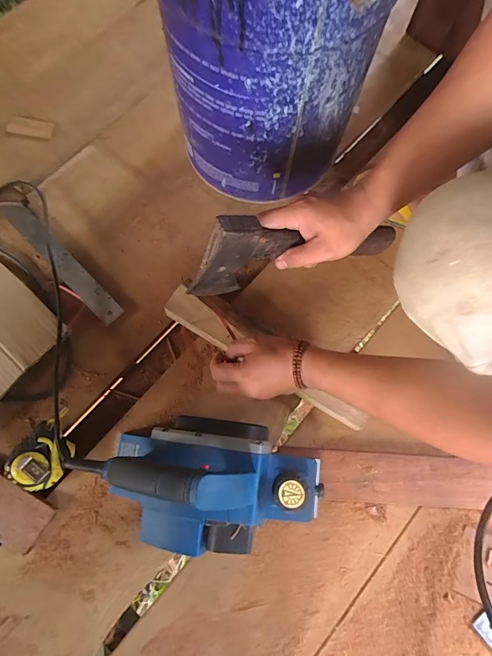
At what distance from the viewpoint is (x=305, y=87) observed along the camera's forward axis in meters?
0.417

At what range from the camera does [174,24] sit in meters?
0.402

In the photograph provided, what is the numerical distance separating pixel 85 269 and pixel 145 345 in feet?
0.519

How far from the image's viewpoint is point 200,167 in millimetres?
605

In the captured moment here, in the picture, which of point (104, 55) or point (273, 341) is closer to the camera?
point (273, 341)

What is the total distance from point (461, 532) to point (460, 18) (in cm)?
84.2

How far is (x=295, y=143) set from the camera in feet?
1.626

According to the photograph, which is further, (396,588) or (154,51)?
(154,51)

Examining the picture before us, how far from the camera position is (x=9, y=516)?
45.2 cm

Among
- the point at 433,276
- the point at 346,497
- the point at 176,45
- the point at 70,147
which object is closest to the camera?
the point at 433,276

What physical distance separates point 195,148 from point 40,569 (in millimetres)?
633

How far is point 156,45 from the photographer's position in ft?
2.300

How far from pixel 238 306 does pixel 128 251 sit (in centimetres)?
20.5

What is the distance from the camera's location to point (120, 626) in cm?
44.6

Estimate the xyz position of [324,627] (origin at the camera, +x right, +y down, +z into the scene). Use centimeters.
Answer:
(9.9, 38.2, 44.2)

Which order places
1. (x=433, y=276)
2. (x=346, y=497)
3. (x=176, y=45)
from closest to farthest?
(x=433, y=276) → (x=176, y=45) → (x=346, y=497)

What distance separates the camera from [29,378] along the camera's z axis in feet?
1.699

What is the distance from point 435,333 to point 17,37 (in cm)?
90.4

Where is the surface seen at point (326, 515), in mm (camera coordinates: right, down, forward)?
(108, 256, 479)

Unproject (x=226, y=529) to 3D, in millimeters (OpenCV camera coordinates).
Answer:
(-22, 224, 388)

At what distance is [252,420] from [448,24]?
78.7 centimetres

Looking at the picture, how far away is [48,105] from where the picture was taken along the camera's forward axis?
0.664m
